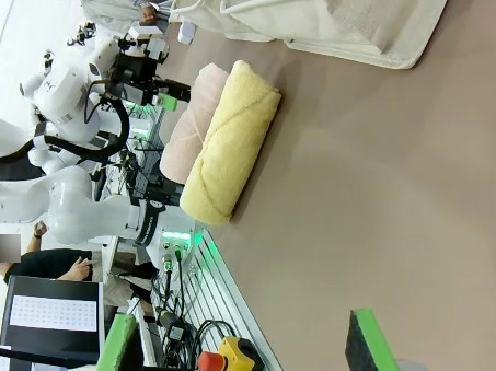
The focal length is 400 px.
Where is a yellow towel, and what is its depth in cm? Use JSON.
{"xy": [246, 107], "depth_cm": 50.1}
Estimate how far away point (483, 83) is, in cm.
25.5
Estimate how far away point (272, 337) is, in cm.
43.0
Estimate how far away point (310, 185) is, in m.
0.43
